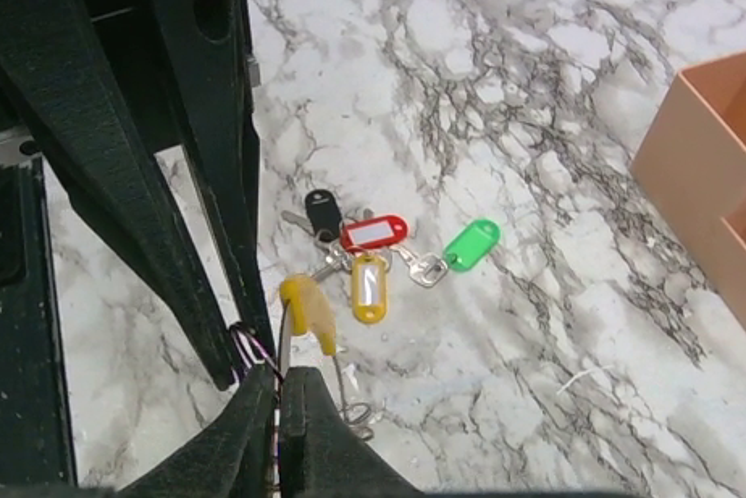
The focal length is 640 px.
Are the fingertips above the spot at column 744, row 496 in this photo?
Yes.
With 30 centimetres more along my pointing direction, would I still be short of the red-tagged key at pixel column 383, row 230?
no
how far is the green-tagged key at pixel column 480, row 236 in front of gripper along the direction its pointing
22.6 centimetres more.
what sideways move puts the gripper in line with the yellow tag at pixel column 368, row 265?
Approximately 4.7 centimetres right.
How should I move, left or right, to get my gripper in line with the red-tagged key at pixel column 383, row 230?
Right, judging by the image.
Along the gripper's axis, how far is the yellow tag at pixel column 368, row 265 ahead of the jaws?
20.5 centimetres along the approach axis.
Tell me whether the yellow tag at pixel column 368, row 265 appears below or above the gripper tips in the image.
In the image, the yellow tag at pixel column 368, row 265 is above the gripper tips.
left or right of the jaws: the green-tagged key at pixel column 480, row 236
That's right.
